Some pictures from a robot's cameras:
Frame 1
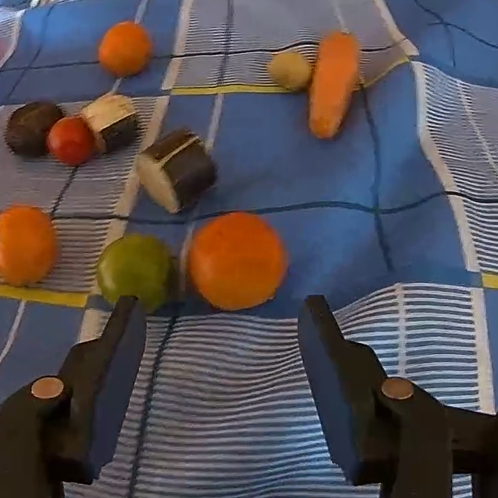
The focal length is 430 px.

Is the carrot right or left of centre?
right
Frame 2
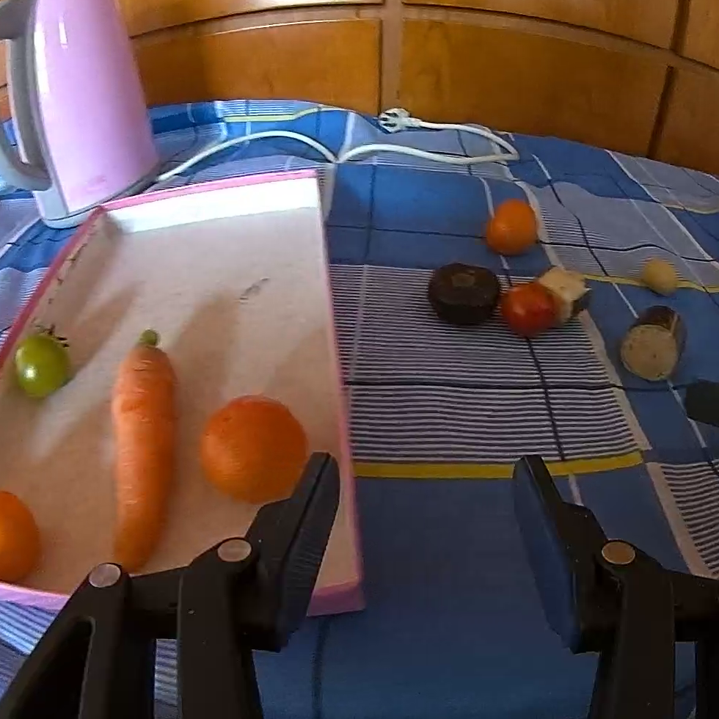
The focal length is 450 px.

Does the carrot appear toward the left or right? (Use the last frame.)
left
